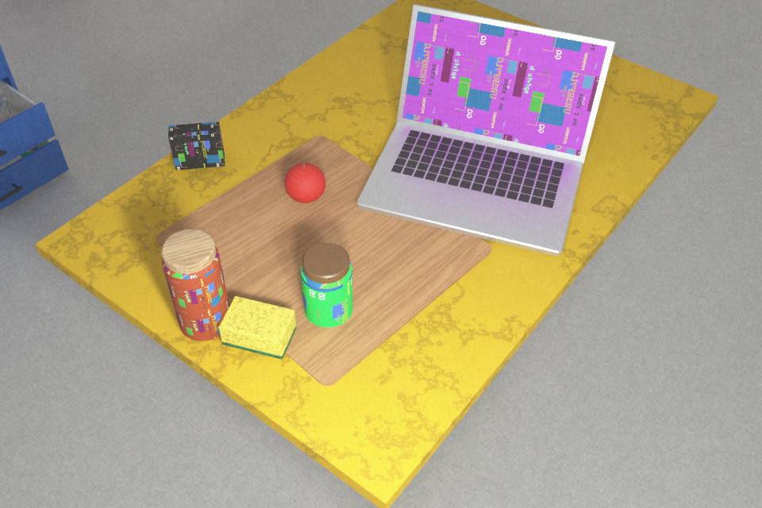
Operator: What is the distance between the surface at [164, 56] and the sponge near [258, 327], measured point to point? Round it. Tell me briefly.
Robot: The distance is about 2.1 meters.
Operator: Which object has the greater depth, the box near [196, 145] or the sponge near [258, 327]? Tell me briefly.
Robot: My answer is the box.
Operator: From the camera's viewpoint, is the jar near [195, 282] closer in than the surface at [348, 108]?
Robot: Yep.
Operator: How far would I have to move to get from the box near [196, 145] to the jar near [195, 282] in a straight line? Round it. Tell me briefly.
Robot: Looks like 0.4 meters.
